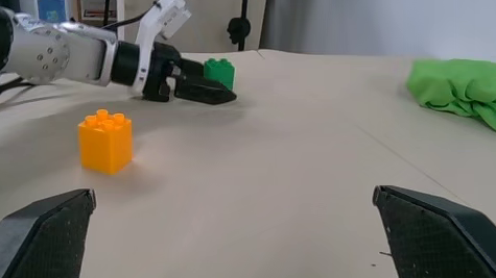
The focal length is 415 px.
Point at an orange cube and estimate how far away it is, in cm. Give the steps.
Pixel: (105, 139)
Edges: (105, 110), (105, 174)
Apparent span = 174 - 110 = 64 px
Real span ≈ 5.3 cm
Depth = focal length * real span / apparent span = 415 * 5.3 / 64 = 34.4 cm
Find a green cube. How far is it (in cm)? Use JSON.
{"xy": [220, 74], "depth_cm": 52.3}
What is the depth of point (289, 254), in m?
0.271
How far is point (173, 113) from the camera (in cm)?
46.0
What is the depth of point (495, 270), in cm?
6.3
